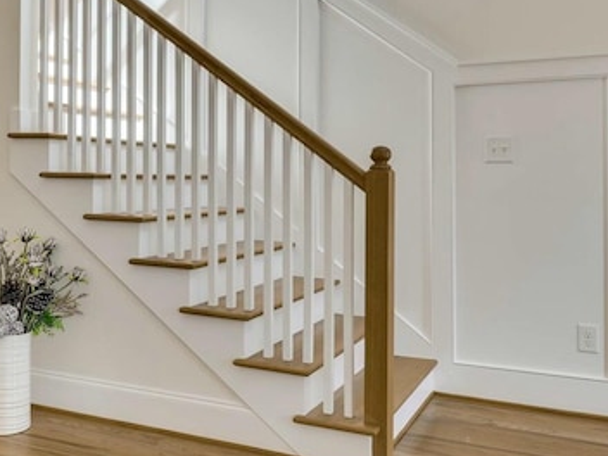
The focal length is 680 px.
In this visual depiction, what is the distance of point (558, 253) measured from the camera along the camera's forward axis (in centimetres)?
315

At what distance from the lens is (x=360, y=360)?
3.04m

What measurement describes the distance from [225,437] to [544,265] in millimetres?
1597

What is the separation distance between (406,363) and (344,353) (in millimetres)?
774

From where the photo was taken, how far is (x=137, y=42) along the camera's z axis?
10.4ft

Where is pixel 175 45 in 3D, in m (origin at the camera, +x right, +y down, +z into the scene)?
(-0.53, -0.75, 2.70)

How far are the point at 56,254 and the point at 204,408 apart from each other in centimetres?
95

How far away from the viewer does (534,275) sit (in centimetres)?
319

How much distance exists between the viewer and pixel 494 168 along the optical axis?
10.5 ft

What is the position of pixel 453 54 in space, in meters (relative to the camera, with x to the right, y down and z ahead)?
(0.68, -0.81, 3.19)

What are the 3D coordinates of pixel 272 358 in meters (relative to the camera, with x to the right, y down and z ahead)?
(-0.13, 0.49, 2.58)

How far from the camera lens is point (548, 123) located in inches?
122

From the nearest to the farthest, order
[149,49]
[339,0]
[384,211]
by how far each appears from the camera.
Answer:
[384,211] → [149,49] → [339,0]

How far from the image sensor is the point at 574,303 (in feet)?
10.3

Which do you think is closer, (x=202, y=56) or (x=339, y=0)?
(x=202, y=56)

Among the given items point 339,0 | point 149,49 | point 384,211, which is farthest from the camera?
point 339,0

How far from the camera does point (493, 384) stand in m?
3.26

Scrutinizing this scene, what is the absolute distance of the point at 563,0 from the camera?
300cm

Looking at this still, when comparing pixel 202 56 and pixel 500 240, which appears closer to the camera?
pixel 202 56

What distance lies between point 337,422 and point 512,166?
57.1 inches

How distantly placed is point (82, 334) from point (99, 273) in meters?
0.28

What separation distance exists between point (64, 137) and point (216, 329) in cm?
114
